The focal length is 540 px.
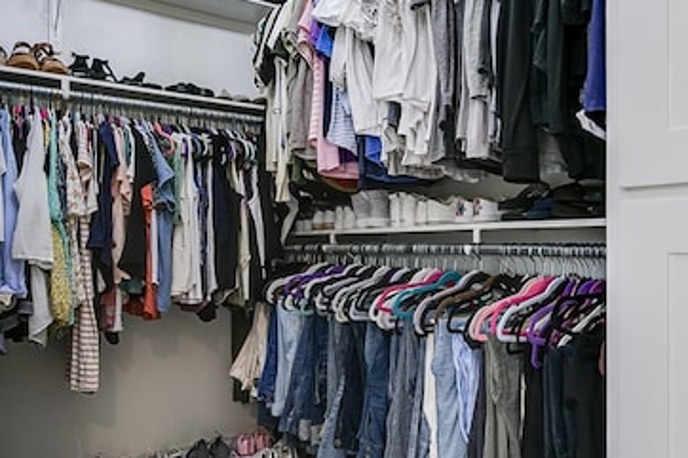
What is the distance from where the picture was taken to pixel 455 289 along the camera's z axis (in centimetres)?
163

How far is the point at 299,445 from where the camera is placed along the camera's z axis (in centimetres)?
249

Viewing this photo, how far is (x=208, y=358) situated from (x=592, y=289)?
6.44 feet

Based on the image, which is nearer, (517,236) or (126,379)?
(517,236)

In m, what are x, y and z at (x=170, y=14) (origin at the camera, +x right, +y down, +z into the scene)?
(-0.82, -1.03, 2.63)

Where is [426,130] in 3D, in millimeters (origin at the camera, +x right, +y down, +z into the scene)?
(244, -286, 1524)

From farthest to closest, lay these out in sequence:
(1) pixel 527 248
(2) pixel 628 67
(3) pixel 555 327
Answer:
(1) pixel 527 248
(3) pixel 555 327
(2) pixel 628 67

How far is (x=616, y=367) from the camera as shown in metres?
0.96

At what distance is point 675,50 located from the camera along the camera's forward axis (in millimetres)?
856

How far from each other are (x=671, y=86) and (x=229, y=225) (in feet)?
5.73

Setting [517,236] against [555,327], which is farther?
[517,236]

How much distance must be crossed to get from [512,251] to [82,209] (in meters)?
1.49

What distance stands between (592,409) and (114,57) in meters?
2.41

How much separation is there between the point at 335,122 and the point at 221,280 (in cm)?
82

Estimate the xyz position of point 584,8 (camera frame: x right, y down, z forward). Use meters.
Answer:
(0.52, -0.47, 1.09)

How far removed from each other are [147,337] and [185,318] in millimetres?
183

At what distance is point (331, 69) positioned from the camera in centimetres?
185

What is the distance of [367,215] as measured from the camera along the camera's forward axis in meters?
2.14

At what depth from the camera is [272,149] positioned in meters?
2.31

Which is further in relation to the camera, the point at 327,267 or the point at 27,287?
the point at 327,267

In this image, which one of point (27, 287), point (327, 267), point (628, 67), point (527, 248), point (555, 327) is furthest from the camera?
point (327, 267)

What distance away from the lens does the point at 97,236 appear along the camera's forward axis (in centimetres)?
200

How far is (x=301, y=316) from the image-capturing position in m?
2.11
